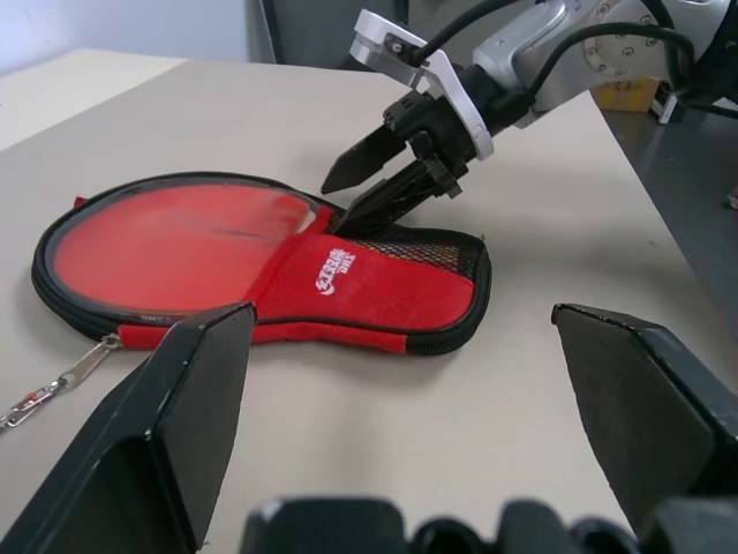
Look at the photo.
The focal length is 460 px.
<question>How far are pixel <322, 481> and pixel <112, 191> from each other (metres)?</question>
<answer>About 0.266 metres</answer>
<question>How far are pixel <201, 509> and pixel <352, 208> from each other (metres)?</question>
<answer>About 0.254 metres</answer>
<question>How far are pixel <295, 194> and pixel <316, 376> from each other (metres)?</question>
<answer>About 0.165 metres</answer>
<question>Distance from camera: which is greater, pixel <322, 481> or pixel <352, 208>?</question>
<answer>Pixel <352, 208></answer>
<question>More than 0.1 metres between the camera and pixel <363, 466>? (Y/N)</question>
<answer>Y</answer>
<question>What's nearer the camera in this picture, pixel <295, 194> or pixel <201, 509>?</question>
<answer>Pixel <201, 509></answer>
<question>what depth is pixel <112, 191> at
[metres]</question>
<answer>About 0.329 metres</answer>
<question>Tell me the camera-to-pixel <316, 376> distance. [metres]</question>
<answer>About 0.225 metres</answer>
